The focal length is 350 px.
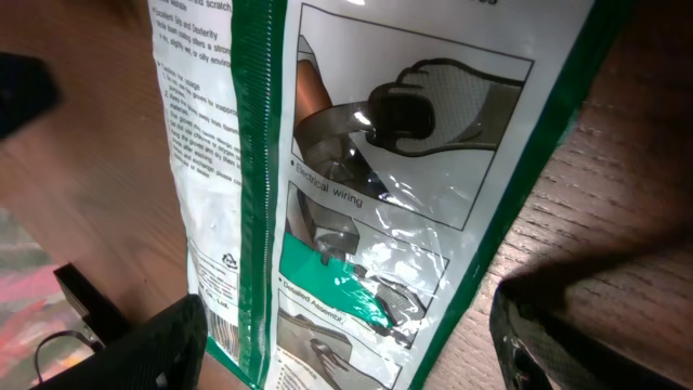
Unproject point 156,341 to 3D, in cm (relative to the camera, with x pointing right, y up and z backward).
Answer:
(-3.8, -3.0, -7.1)

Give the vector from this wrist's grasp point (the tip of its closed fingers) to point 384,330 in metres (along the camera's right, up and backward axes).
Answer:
(0.014, -0.010, -0.020)

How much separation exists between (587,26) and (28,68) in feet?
0.56

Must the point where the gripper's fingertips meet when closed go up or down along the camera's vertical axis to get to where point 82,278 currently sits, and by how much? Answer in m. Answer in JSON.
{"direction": "down", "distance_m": 0.079}

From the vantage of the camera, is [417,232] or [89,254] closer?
[417,232]

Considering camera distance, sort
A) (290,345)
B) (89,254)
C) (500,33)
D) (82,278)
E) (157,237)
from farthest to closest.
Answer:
(82,278)
(89,254)
(157,237)
(290,345)
(500,33)

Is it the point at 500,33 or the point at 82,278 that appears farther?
the point at 82,278

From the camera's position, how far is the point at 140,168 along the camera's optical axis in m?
0.20

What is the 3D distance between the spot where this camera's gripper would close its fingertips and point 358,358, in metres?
0.04

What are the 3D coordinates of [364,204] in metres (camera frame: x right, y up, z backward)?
(0.006, -0.003, -0.101)

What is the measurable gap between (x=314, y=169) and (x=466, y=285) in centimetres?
5.4

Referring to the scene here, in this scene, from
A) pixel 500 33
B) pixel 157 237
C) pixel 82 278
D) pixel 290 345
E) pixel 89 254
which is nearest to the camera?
pixel 500 33

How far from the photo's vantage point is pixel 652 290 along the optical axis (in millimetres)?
72

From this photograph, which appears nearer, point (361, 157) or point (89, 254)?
point (361, 157)

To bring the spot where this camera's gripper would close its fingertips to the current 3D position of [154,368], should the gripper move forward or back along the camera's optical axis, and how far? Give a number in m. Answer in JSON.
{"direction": "back", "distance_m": 0.023}

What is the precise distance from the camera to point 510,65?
69 millimetres

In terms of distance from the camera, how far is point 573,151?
7.0 cm

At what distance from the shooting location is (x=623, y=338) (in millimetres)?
79

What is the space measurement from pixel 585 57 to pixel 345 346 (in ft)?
0.37

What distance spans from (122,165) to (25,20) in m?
0.10

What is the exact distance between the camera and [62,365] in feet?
3.02

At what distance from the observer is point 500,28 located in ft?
0.22

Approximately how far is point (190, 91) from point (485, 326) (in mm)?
123

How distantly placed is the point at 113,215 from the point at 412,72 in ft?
0.90

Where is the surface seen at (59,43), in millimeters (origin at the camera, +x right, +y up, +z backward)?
(-153, 80, -187)

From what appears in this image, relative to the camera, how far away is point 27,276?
81.7cm

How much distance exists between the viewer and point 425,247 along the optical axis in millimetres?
98
